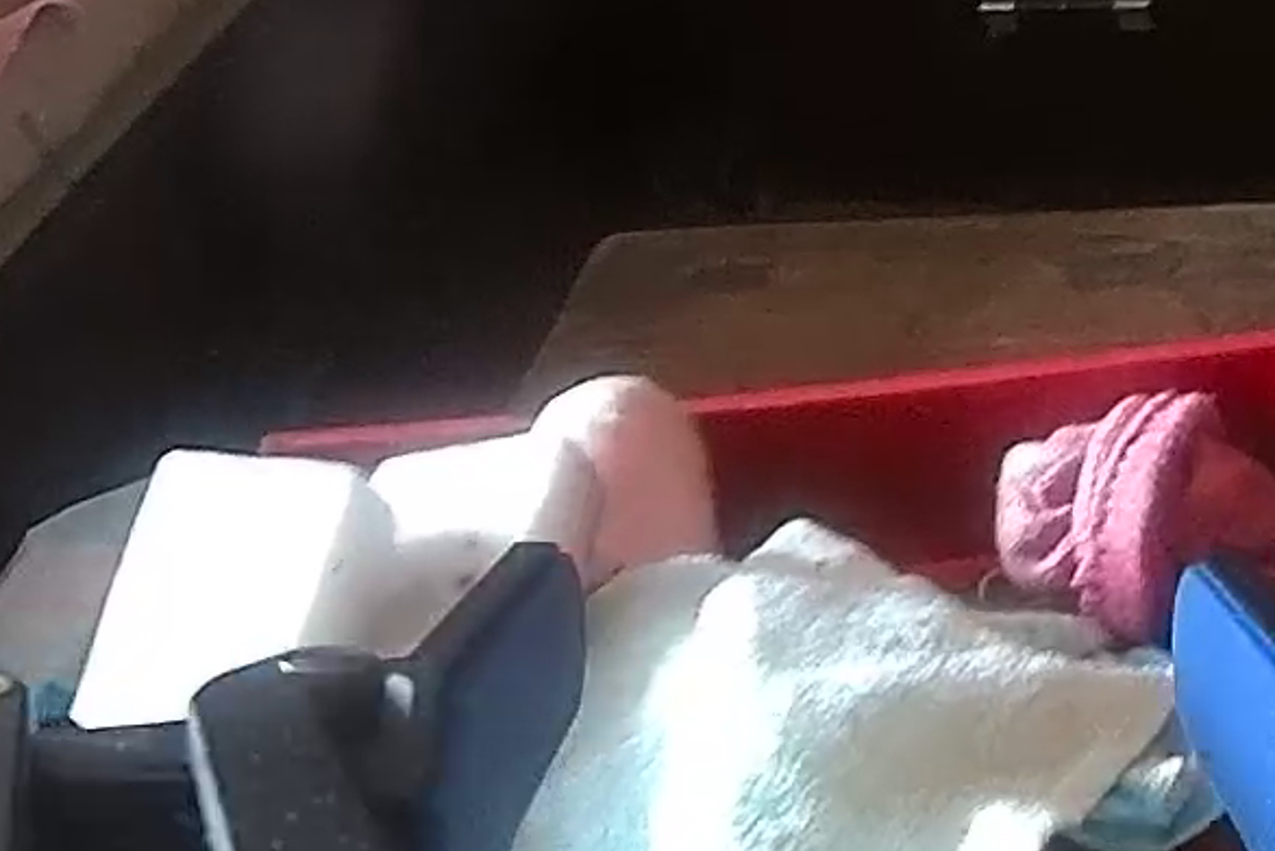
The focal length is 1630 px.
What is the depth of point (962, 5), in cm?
81.8
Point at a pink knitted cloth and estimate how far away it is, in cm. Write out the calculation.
Pixel: (1108, 508)
Endpoints: (1027, 582), (1235, 446)
Span in the image = sqrt((1235 - 1027)**2 + (582 - 446)**2) = 249 px
Physical span ~ 5.4 cm
Depth = focal length * physical span / span in the image = 1630 * 5.4 / 249 = 35.3 cm
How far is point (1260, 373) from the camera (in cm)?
36.1
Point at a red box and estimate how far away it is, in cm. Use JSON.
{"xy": [890, 460], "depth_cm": 38.7}
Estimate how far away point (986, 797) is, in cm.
24.8
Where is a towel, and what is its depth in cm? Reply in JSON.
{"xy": [808, 793], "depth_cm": 24.2}
